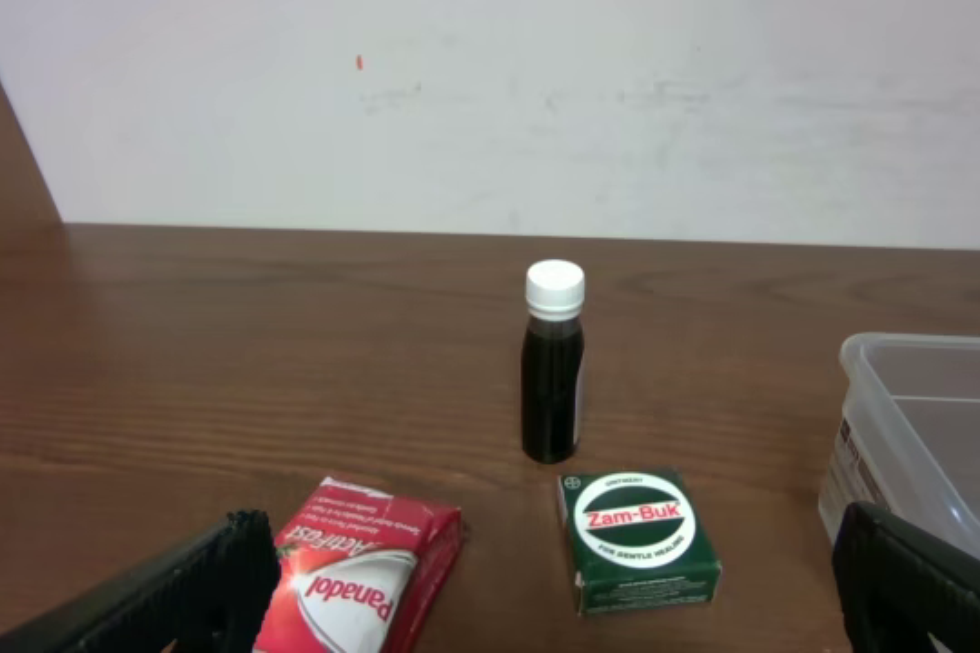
How far must the fingertips go to be at the container located at (979,436) (centimetres)? Reply in plain English.
=> approx 30.3 centimeters
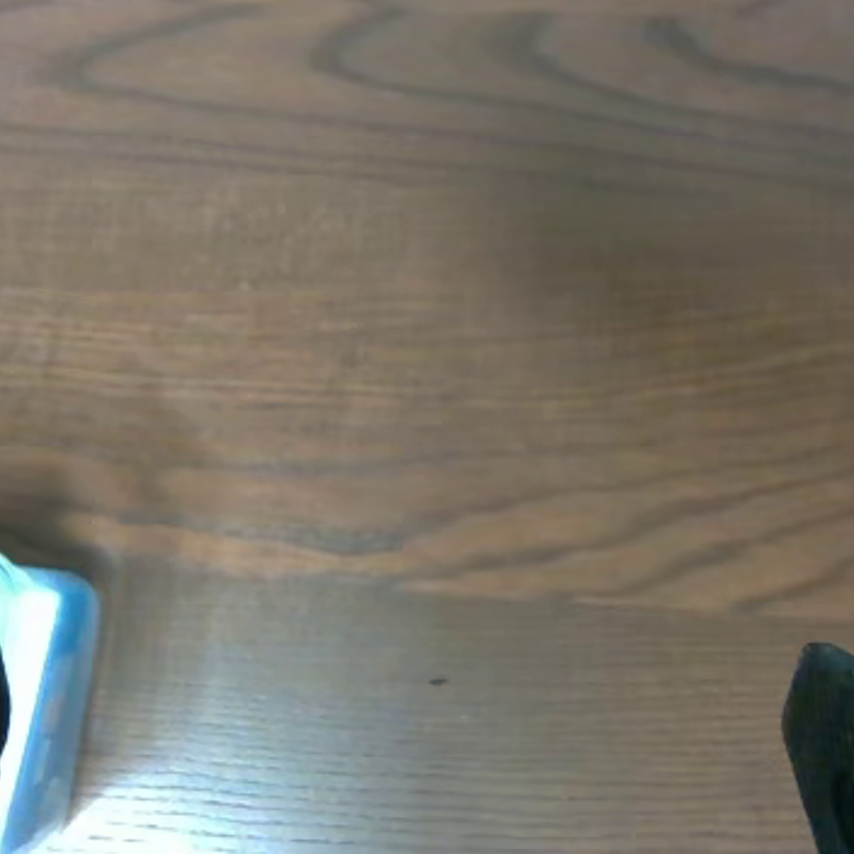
How far must the fingertips go to be at the container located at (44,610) (centimetres)? Reply in plain English.
=> approx 26.2 centimeters
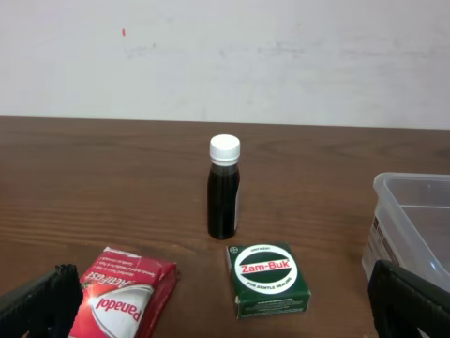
How far must the fingertips go to be at the green Zam-Buk box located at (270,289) (centimetres)? Reply in plain English.
=> approx 18.3 centimeters
